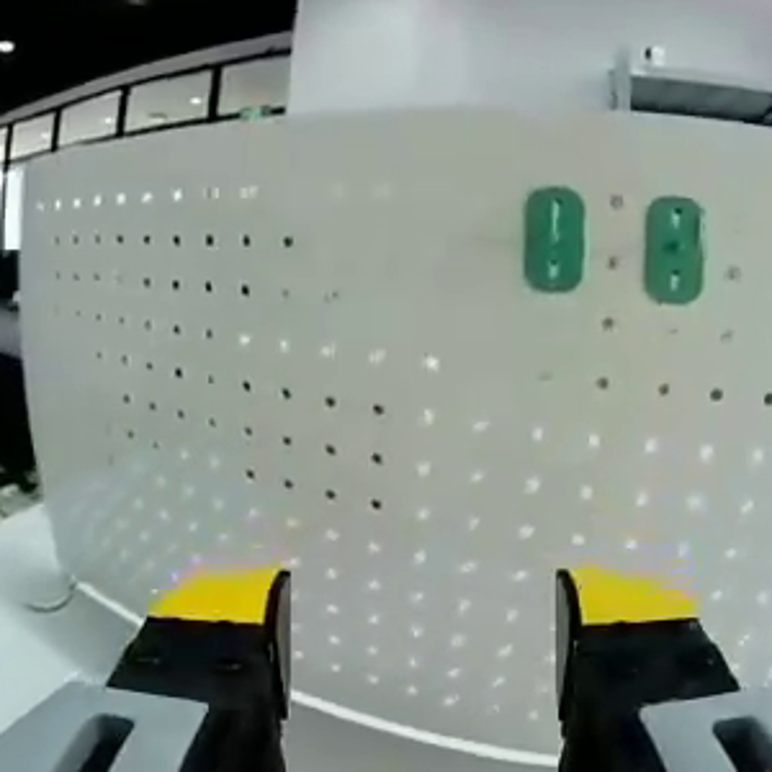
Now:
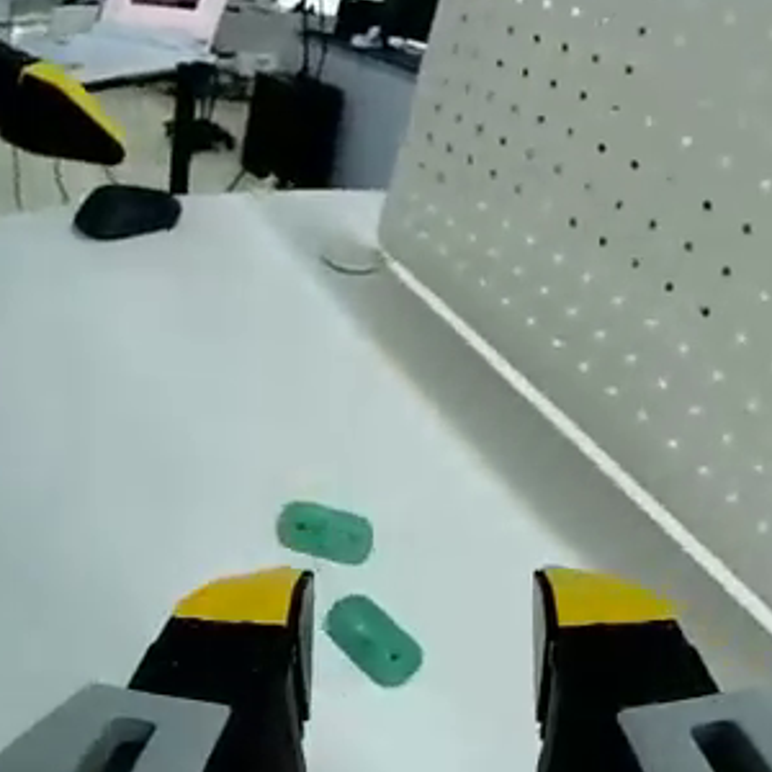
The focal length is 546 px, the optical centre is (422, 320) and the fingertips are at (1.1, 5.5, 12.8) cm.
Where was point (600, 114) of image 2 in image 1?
[212, 355]
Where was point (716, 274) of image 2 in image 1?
[371, 465]
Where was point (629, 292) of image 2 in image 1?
[299, 511]
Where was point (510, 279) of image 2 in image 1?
[191, 536]
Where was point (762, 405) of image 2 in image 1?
[480, 562]
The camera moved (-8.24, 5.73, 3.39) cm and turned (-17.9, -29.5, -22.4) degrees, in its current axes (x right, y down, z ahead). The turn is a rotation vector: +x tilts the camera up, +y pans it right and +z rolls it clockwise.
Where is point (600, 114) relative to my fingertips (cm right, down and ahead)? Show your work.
Match in image 1: (212, 355)
Lens distortion: too large to triangulate
Depth ≈ 29.9 cm
Right of the camera ≈ 10.7 cm
Down from the camera ≈ -12.4 cm
From the fingertips = (right, down, depth) − fingertips = (10.7, -12.4, 29.9) − (1.1, 5.5, 12.8) = (9.6, -17.9, 17.1) cm
If I closed now, would that point be between the fingertips? no
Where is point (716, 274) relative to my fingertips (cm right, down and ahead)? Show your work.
Match in image 1: (371, 465)
Lens distortion: too large to triangulate
Depth ≈ 25.9 cm
Right of the camera ≈ 15.6 cm
Down from the camera ≈ -2.5 cm
From the fingertips = (right, down, depth) − fingertips = (15.6, -2.5, 25.9) − (1.1, 5.5, 12.8) = (14.5, -8.0, 13.1) cm
If I closed now, would that point be between the fingertips? no
